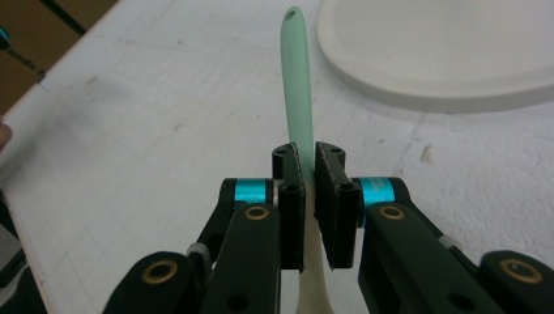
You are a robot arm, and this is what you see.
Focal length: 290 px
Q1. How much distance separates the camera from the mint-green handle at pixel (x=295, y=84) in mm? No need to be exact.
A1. 124 mm

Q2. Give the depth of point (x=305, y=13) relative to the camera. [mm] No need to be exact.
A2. 263 mm

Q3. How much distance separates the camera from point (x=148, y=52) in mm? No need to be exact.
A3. 368 mm

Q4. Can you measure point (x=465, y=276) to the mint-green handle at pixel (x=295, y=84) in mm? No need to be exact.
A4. 95 mm

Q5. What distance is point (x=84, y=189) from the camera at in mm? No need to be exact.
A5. 268 mm

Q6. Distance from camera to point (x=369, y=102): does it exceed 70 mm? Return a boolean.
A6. True

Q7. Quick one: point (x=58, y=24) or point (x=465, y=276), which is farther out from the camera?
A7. Point (x=58, y=24)

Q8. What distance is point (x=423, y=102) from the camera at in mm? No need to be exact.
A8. 158 mm

